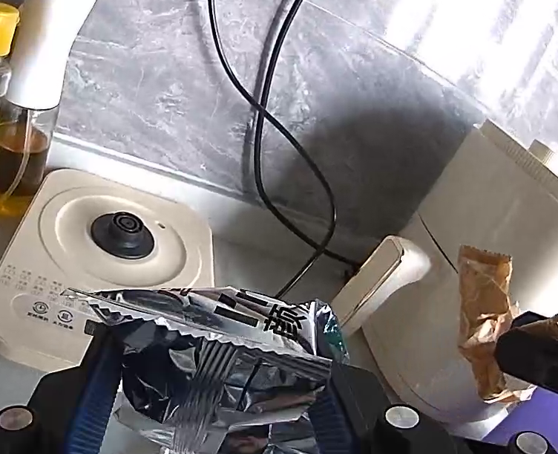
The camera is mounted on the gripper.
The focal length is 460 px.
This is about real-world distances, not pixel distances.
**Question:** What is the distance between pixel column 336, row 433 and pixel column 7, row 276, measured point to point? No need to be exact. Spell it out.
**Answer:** Two hundred seventy-two millimetres.

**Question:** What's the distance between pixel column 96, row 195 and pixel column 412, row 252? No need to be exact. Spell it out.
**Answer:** Two hundred eighty-nine millimetres.

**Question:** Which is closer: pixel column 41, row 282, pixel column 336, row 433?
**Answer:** Pixel column 336, row 433.

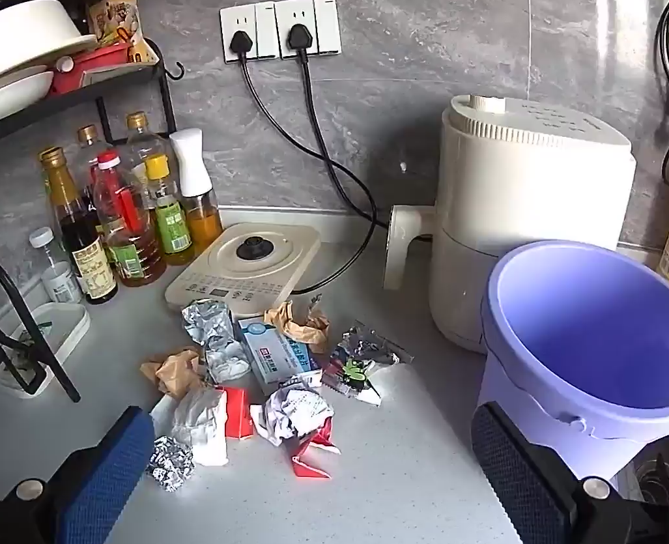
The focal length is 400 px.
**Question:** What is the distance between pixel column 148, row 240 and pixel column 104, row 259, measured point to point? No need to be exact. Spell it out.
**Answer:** Seventy-seven millimetres.

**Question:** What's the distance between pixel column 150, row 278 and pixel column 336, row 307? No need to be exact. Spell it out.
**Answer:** Three hundred four millimetres.

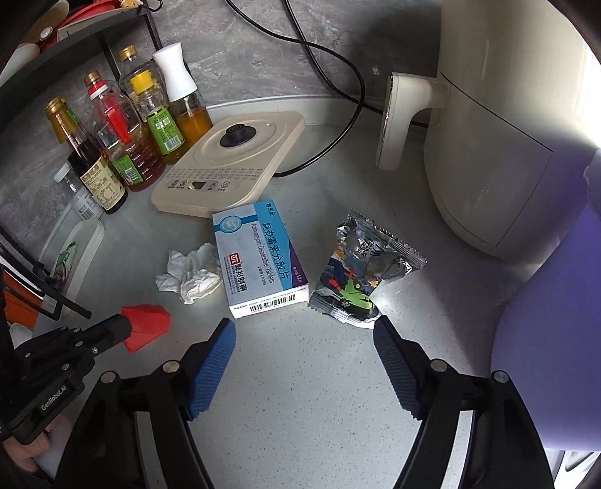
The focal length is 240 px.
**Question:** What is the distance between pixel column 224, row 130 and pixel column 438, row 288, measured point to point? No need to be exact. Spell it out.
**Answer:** Three hundred seventy-six millimetres.

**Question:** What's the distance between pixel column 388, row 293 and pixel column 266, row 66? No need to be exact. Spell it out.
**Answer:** Three hundred seventy-one millimetres.

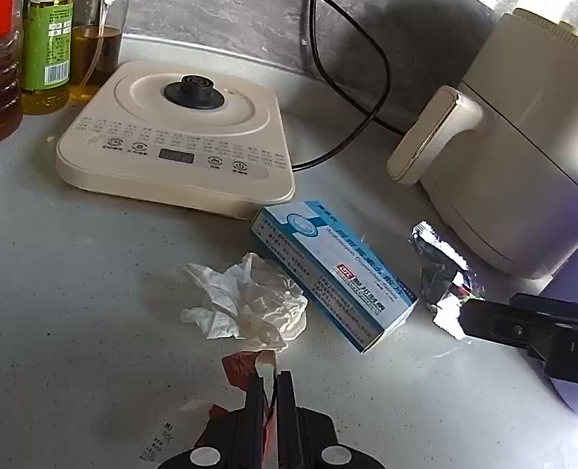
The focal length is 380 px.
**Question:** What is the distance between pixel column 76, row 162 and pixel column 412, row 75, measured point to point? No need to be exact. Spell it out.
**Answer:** Four hundred eight millimetres.

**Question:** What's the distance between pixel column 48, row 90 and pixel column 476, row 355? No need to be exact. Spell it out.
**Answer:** Four hundred twenty-two millimetres.

